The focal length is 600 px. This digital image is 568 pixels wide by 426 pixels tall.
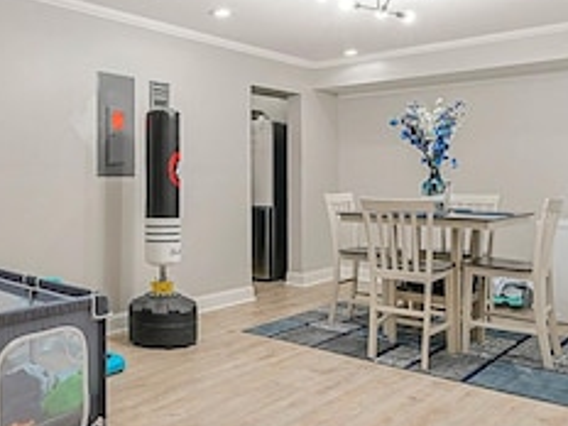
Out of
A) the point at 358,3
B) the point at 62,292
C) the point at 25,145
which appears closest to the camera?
the point at 62,292

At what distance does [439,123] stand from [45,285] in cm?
308

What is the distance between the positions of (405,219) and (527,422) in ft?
4.53

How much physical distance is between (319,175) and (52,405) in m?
4.89

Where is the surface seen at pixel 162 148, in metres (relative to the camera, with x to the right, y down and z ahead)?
(-0.92, -0.48, 4.30)

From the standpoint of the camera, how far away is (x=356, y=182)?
7.35m

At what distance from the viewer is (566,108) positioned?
6.25 m

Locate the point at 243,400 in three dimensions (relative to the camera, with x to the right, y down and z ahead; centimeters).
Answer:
(-26, 99, 334)

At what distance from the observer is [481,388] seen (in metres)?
3.87

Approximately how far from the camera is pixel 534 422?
3403 mm

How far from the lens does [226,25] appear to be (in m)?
5.02

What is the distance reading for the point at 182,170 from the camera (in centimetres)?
513

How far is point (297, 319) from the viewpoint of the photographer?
5254 millimetres

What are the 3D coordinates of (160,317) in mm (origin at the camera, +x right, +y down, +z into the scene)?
(-904, 720, 4187)

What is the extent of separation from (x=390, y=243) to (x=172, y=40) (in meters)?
2.39

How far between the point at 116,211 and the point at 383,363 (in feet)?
6.97

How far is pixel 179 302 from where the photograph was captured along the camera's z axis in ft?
14.2

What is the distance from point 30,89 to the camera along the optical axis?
12.4ft

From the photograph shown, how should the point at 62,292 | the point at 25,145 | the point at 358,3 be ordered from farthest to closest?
the point at 358,3 > the point at 25,145 > the point at 62,292

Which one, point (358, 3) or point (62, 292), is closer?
point (62, 292)

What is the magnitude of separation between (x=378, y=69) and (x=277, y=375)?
3.76 meters

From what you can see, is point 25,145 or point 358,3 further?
point 358,3
